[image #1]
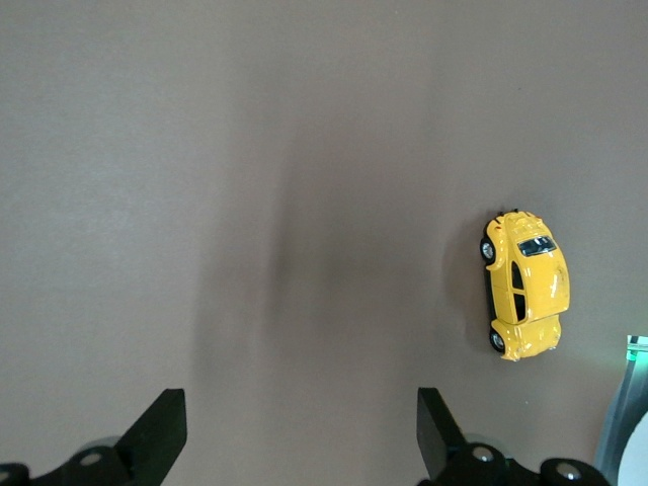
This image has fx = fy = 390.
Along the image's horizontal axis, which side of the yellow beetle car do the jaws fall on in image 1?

Left.

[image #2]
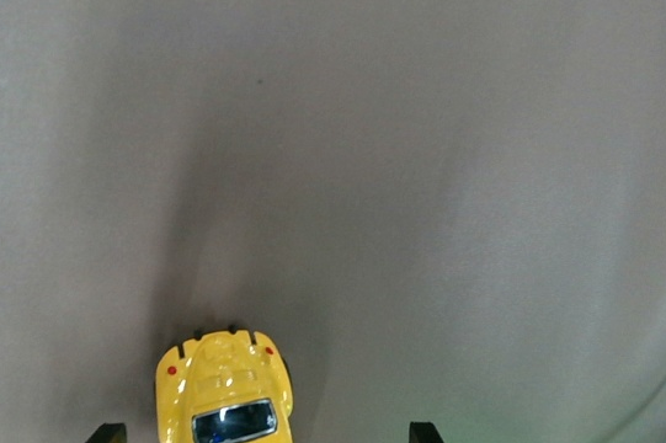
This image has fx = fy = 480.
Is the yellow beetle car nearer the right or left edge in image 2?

Left.

